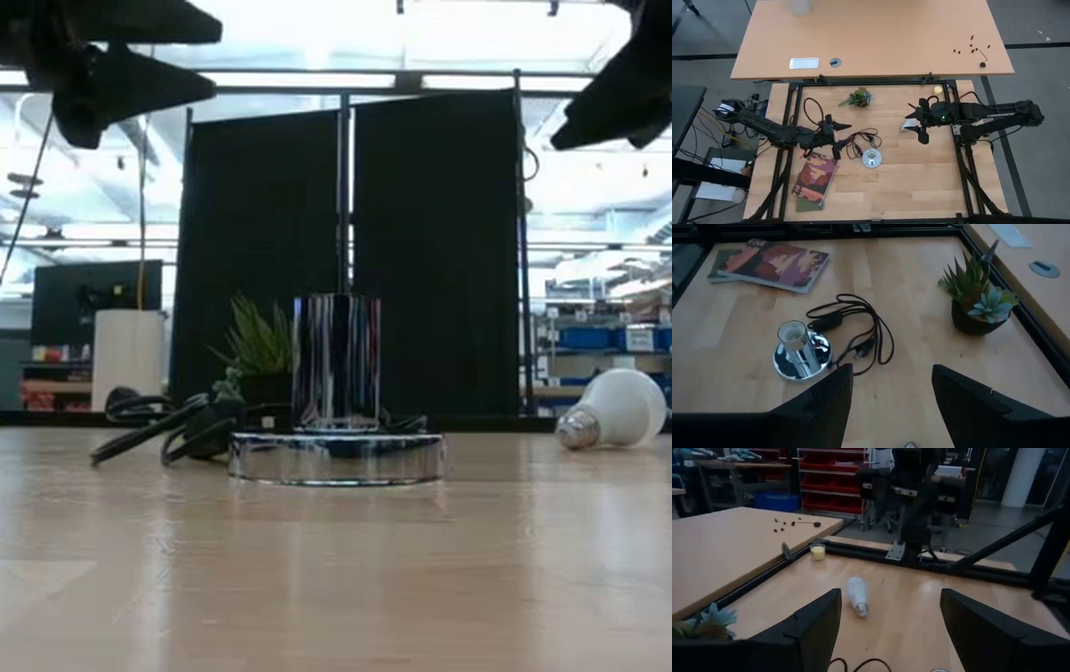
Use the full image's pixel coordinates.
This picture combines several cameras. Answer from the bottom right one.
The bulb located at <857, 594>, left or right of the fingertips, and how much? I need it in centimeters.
left: 4.7 centimetres
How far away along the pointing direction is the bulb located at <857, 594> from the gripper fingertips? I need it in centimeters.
30.9 centimetres
